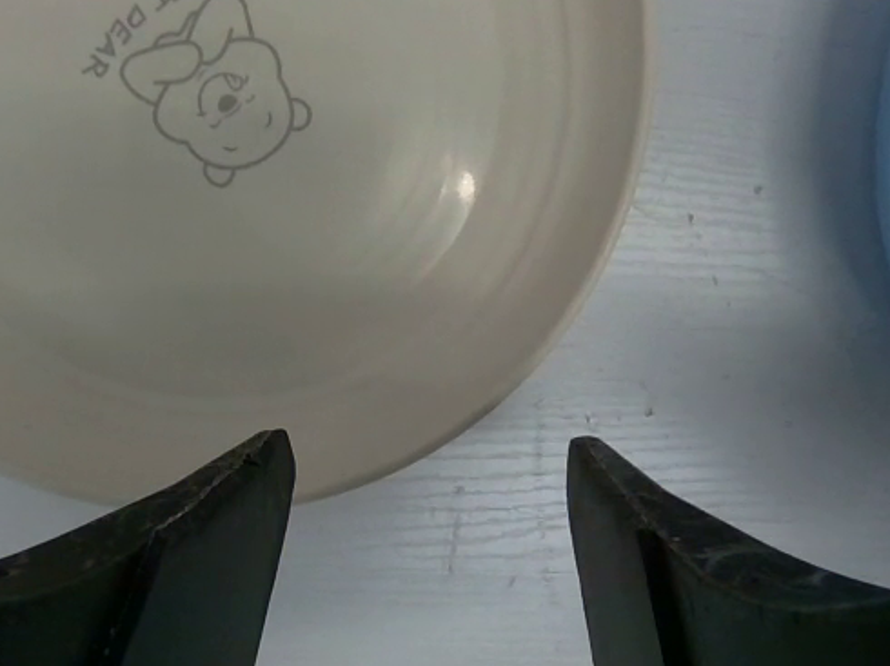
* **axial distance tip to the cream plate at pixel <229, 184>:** 6.2 centimeters
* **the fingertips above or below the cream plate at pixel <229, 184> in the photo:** below
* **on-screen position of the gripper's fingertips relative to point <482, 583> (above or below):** above
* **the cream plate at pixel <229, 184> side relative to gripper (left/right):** left
